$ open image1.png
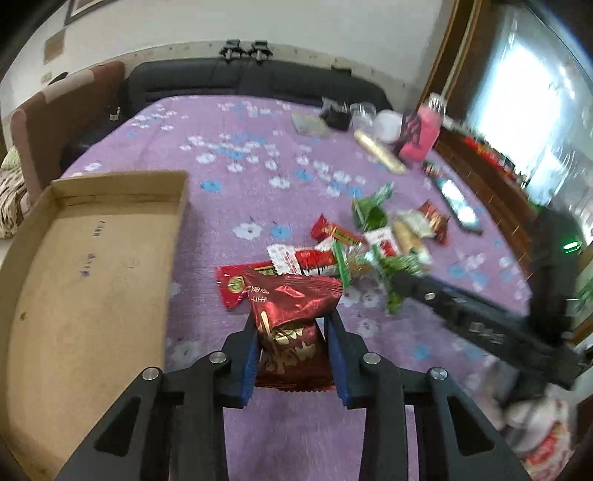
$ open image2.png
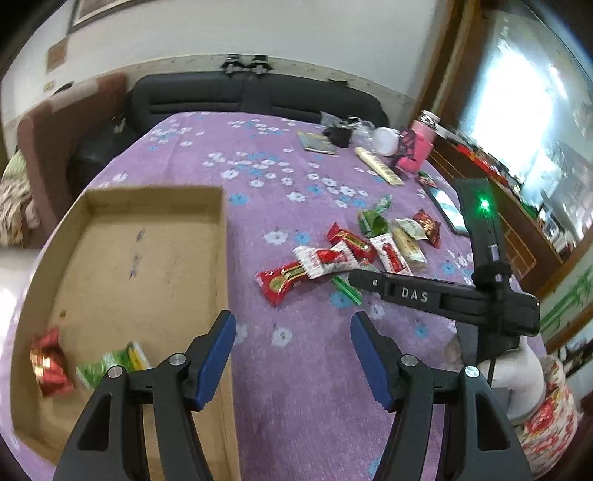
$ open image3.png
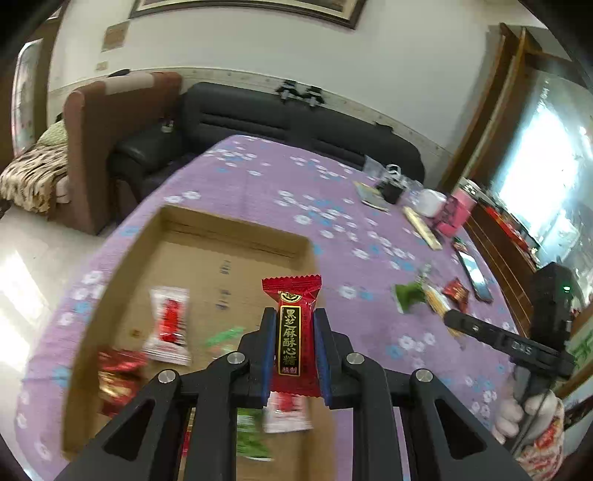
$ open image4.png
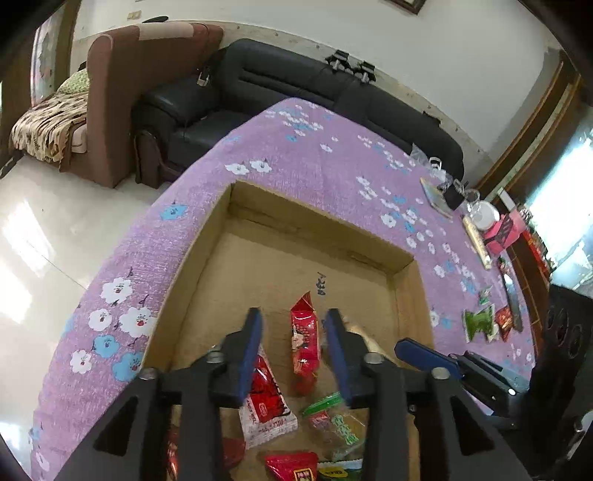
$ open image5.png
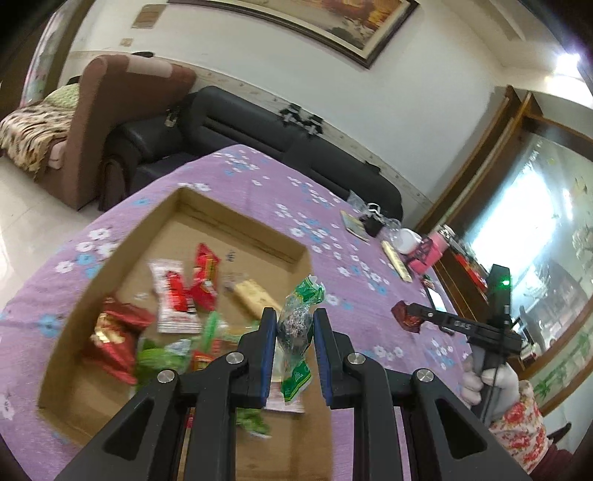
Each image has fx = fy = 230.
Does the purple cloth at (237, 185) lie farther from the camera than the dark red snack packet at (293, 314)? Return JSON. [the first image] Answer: {"value": true}
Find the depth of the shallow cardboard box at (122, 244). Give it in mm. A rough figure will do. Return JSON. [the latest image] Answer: {"value_mm": 158}
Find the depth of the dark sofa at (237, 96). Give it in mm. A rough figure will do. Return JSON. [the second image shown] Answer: {"value_mm": 1116}
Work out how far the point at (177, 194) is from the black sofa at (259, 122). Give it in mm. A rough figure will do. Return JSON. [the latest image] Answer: {"value_mm": 1310}
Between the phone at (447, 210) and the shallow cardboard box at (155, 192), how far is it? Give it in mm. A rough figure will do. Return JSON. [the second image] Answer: {"value_mm": 542}
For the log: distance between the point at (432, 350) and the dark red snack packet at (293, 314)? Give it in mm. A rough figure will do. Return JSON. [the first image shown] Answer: {"value_mm": 163}
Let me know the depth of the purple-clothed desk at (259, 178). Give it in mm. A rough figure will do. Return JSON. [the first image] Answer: {"value_mm": 274}
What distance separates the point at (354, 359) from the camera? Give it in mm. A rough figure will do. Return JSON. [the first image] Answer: {"value_mm": 76}
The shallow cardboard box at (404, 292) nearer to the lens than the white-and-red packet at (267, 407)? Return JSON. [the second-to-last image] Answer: {"value": false}
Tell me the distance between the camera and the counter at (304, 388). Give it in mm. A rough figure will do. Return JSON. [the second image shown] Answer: {"value_mm": 156}
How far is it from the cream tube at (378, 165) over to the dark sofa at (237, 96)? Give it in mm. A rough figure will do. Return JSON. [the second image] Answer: {"value_mm": 1140}
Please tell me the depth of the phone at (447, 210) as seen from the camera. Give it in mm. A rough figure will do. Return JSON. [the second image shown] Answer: {"value_mm": 417}
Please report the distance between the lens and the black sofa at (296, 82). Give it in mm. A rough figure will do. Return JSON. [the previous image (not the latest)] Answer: {"value_mm": 1042}
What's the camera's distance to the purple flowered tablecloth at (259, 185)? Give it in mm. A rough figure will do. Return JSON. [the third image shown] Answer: {"value_mm": 425}
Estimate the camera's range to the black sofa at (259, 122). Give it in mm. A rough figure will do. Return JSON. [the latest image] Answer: {"value_mm": 1303}
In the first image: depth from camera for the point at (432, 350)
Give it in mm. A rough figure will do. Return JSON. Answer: {"value_mm": 170}
